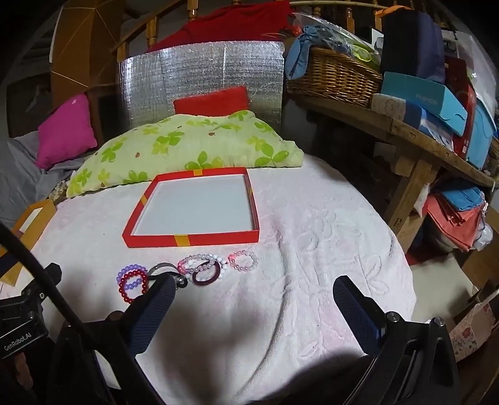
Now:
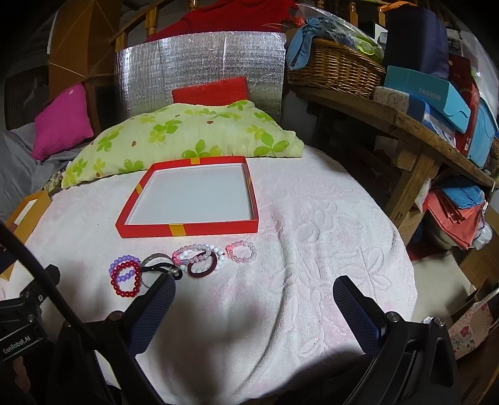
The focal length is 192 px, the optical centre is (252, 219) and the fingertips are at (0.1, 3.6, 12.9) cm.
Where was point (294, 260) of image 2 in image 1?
[294, 268]
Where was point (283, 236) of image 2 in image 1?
[283, 245]
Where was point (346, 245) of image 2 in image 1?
[345, 252]
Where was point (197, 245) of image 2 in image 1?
[201, 255]
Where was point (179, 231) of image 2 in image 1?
[184, 241]
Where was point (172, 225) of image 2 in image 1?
[177, 236]
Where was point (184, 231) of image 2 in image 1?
[189, 241]
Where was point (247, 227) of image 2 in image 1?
[249, 237]
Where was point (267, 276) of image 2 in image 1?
[267, 283]
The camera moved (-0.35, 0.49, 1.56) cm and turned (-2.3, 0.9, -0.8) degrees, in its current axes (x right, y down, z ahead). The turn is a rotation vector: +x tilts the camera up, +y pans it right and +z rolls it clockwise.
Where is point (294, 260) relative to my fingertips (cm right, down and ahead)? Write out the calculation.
Same point in image 1: (294, 268)
Lens distortion: small
With the camera's turn undone = (294, 268) rotated by (2.3, -0.9, 0.8) degrees = (290, 260)
Parallax in x = 290 - 294 = -4 px, too small to triangulate
Depth by eye: about 29.1 cm
Right of the camera: about 6.5 cm
Down from the camera: about 6.4 cm
Offset = (right, down, depth) - fingertips = (6.5, 6.4, 29.1) - (0.1, 3.6, 12.9) = (6.4, 2.8, 16.2) cm
Between the fingers? no
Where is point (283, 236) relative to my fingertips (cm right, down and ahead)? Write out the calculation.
Same point in image 1: (283, 245)
Lens distortion: small
With the camera's turn undone = (283, 245) rotated by (2.3, -0.9, 0.8) degrees = (279, 238)
Parallax in x = 279 - 283 = -4 px, too small to triangulate
Depth by eye: about 32.7 cm
Right of the camera = (x - centre x) * depth / focal length = (283 - 252) * 32.7 / 192 = 5.3 cm
Down from the camera = (y - centre y) * depth / focal length = (236 - 219) * 32.7 / 192 = 2.9 cm
Offset = (right, down, depth) - fingertips = (5.3, 2.9, 32.7) - (0.1, 3.6, 12.9) = (5.2, -0.7, 19.8) cm
Between the fingers? no
